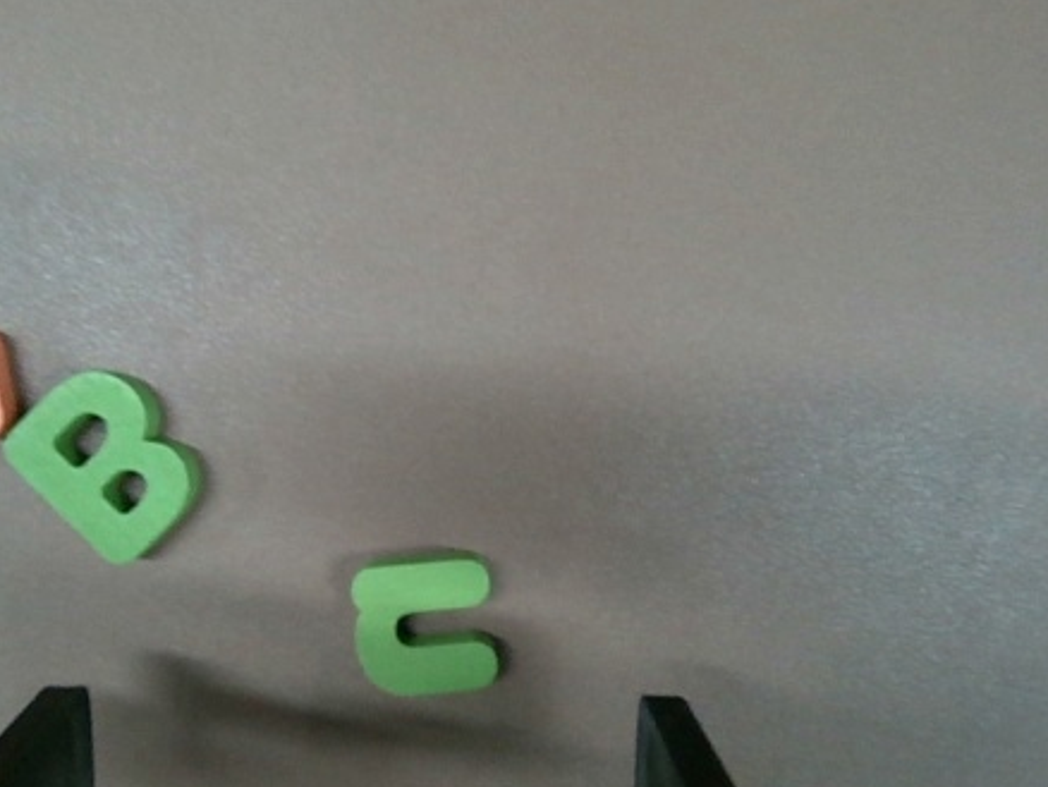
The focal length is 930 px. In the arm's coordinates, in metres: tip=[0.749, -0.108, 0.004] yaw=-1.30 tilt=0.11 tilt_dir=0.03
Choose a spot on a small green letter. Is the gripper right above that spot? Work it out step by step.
Small green letter: at (77, 484)
Spot straight below the gripper: (367, 726)
Gap right in the image ~ -0.050 m
Gap up in the image ~ 0.047 m
Image right, in the arm's axes = (cos(yaw), sin(yaw)) = (cos(-1.30), sin(-1.30)) = (0.267, -0.964)
Image up, in the arm's axes = (-sin(yaw), cos(yaw)) = (0.964, 0.267)
Move = gap right * image right + gap up * image up = -0.050 * (0.267, -0.964) + 0.047 * (0.964, 0.267) = (0.032, 0.061) m
Target = tip + move = (0.749, -0.108) + (0.032, 0.061) = (0.781, -0.047) m
Length of the move = sqrt(0.032**2 + 0.061**2) = 0.069 m
Lined up (within 0.02 m)? 0.069 >= 0.02, so no
